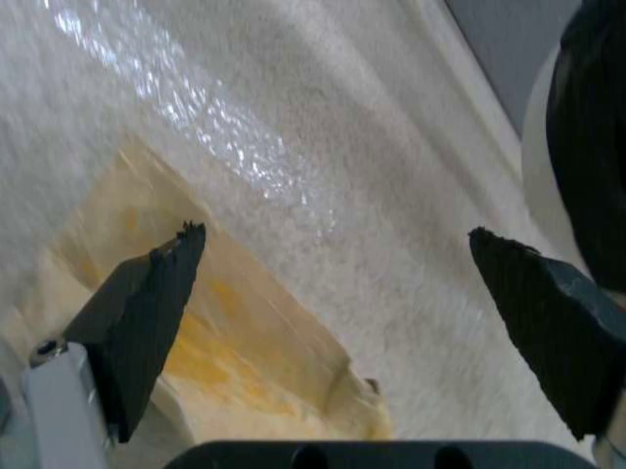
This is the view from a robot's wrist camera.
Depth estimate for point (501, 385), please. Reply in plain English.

The depth is 39.4 cm.

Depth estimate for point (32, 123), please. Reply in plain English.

The depth is 14.8 cm.

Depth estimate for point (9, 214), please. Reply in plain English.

The depth is 13.5 cm.

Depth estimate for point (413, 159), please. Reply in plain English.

The depth is 39.0 cm.

